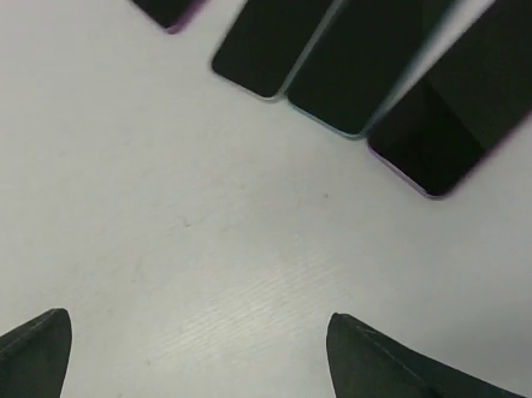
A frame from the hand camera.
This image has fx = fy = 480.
Along where the gripper points, the separation between its tips and the black phone at column 287, row 7 is 292mm.
Laterally, the black phone at column 287, row 7 lies away from the gripper tips by 62mm right.
